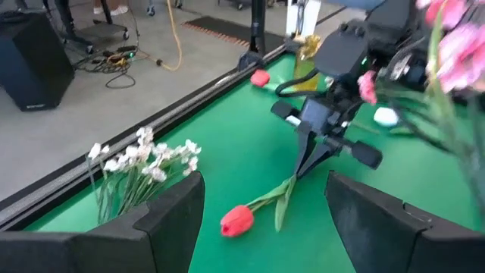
the red tulip long side - 5.1 centimeters
camera depth of the red tulip - 32.9 centimeters
the red tulip span across - 3.3 centimeters
